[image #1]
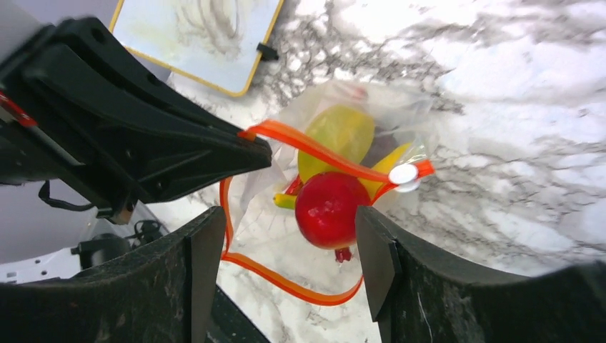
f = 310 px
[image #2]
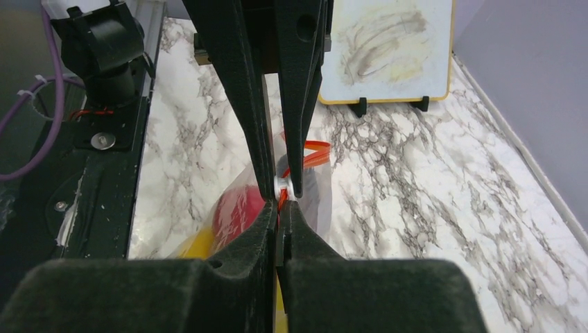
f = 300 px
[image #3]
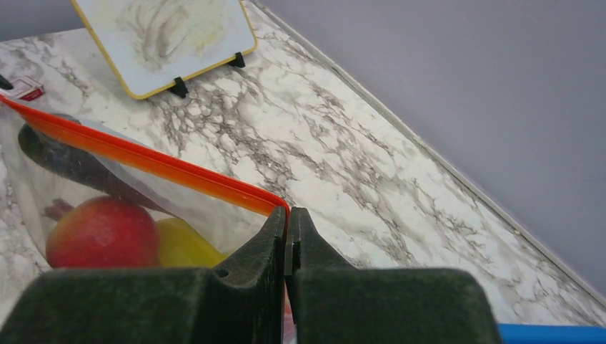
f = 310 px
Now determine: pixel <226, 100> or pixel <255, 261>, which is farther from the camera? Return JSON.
{"result": "pixel <226, 100>"}
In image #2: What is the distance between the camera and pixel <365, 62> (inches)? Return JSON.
{"result_in": 21.2}
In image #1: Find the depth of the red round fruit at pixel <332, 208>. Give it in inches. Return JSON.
{"result_in": 10.4}
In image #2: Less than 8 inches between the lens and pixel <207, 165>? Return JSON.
{"result": false}
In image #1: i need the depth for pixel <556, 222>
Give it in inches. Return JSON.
{"result_in": 11.4}
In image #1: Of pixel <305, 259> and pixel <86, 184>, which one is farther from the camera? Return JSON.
{"result": "pixel <305, 259>"}
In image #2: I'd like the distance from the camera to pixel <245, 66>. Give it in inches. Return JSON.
{"result_in": 4.8}
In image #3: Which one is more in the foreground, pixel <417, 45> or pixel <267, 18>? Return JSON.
{"result": "pixel <417, 45>"}
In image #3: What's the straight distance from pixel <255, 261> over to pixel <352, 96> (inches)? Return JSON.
{"result_in": 26.1}
